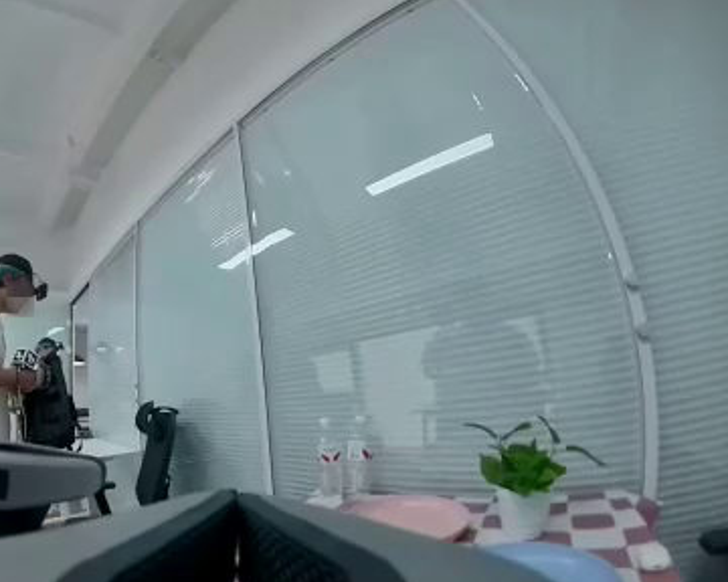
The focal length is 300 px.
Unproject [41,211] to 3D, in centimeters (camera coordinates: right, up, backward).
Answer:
(-326.0, 108.5, -206.2)

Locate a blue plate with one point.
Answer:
[565, 576]

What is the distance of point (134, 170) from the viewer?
1819 mm

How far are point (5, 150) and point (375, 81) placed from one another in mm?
3017

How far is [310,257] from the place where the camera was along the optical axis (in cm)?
103.7

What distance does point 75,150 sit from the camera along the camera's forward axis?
5.850 feet

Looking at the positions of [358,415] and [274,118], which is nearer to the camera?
[358,415]

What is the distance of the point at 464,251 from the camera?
2.781ft

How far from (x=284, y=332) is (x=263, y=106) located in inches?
41.23

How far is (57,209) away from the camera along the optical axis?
85.06 inches

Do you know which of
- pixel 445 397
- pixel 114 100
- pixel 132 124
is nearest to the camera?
pixel 445 397

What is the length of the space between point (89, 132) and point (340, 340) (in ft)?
8.76

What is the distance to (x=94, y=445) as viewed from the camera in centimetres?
131.4

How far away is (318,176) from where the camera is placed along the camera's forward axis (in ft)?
3.56

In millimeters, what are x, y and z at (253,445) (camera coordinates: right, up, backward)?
(-379, -571, -974)

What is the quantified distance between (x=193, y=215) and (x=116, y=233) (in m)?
1.08

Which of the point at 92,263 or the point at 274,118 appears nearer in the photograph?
the point at 274,118

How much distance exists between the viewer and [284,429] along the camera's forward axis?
3.097ft

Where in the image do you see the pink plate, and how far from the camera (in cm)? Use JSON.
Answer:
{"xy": [411, 518], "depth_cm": 57.5}
